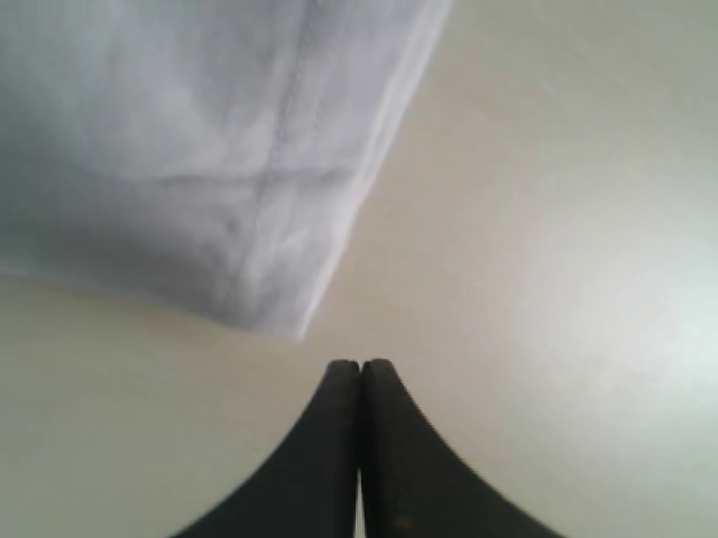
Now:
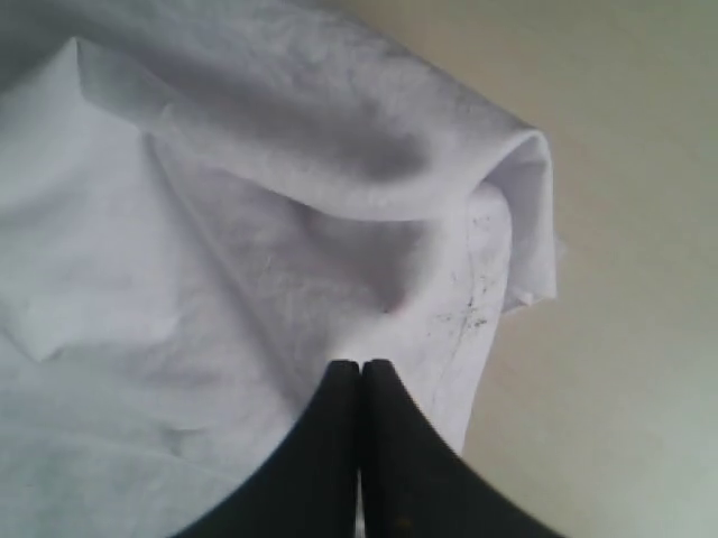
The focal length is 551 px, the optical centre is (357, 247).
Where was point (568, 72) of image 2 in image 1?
out of view
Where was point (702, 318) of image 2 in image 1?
[673, 193]
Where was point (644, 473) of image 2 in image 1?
[581, 404]
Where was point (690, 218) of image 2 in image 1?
[671, 31]
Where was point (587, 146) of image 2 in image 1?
out of view
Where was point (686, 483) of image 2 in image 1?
[632, 404]
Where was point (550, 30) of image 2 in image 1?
out of view
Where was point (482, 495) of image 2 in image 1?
on the gripper
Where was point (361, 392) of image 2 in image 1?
on the gripper
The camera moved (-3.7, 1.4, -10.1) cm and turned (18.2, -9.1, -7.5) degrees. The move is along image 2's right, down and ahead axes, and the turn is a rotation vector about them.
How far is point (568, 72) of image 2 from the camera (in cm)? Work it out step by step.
Same point in image 1: out of view, so can't triangulate
Estimated depth ≈ 21.6 cm
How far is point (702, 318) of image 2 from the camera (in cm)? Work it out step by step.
Same point in image 1: (673, 193)
Lens distortion: small
Corrected for the turn = (673, 193) rotated by (-18.2, 9.1, 7.5) degrees = (809, 430)
Disparity in y = 430 - 318 = 112 px
Pixels from centre = 430 - 247 = 183 px
Depth = (focal length · move down - pixels from centre · move ahead) / disparity = (551 · 1.4 - 183 · (-10.1)) / 112 = (771.4 - (-1848.3)) / 112 = 2619.7 / 112 = 23.4 cm
